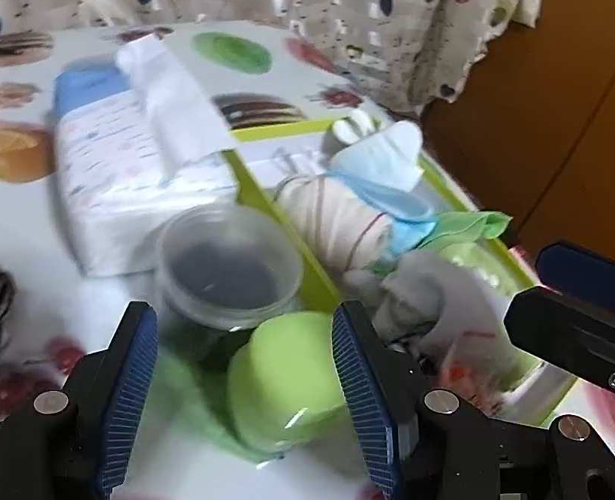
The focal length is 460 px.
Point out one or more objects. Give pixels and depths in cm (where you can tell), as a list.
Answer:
- clear plastic tub (229, 269)
- tissue pack (131, 164): 22.0 cm

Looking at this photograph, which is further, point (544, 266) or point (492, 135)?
point (492, 135)

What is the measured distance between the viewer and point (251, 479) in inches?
8.06

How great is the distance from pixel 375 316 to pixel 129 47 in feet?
0.776

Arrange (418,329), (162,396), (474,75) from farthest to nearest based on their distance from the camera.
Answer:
(474,75) → (418,329) → (162,396)

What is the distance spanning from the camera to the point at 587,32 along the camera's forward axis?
2.518ft

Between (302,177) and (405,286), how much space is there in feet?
0.323

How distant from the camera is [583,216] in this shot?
2.969 ft

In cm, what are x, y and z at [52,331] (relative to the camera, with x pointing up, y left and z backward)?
(-4.7, 13.3, -21.7)

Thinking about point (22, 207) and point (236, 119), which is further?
point (236, 119)

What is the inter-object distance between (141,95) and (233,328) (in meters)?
0.152

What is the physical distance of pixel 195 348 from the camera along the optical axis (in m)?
0.225

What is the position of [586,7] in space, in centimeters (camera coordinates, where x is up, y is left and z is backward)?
(47.5, -61.1, -74.9)

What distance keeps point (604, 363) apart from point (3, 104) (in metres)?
0.427

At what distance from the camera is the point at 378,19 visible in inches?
32.12

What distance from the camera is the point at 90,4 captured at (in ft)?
1.754

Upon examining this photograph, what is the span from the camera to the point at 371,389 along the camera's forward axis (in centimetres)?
9.1

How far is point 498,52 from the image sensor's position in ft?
3.120
